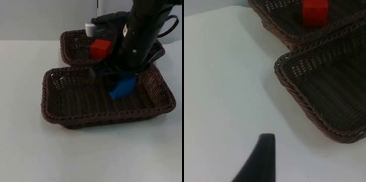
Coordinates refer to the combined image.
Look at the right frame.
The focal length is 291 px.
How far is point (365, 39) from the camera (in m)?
0.577
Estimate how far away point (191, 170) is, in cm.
44.8
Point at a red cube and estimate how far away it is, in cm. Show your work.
Position in the image: (314, 9)
Opposite edges: (302, 9), (328, 9)
Size in the image = 328 - 302 = 26 px
Physical size ~ 5.1 cm
Depth = focal length * physical size / size in the image = 291 * 5.1 / 26 = 57.1 cm
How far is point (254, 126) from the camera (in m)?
0.494
